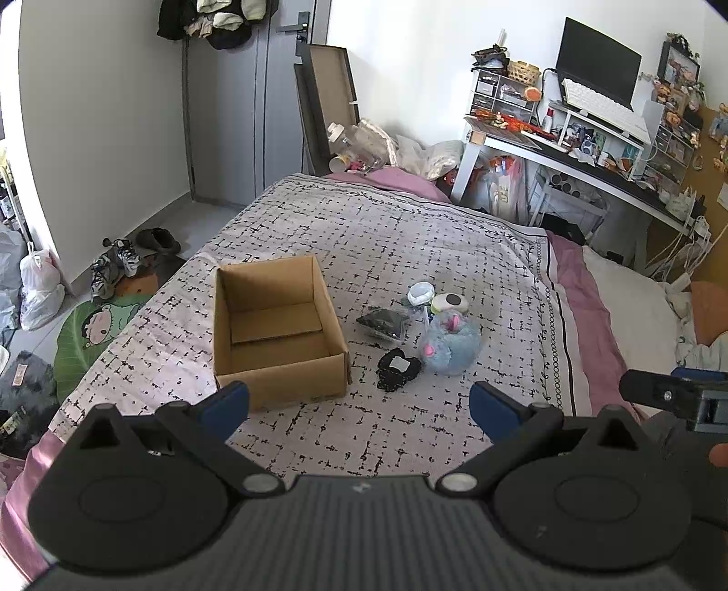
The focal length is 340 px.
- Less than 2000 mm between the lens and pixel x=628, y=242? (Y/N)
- Y
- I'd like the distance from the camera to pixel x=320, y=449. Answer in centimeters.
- Depth: 38.6 cm.
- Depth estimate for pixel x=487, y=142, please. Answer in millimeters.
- Pixel x=487, y=142 sits about 810 mm away.
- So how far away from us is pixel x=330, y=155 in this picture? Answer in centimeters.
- Somewhere near 108.4 cm.
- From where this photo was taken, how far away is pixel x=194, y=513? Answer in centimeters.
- Approximately 4.6 cm.
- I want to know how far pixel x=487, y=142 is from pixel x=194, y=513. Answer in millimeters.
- Roughly 977 mm.
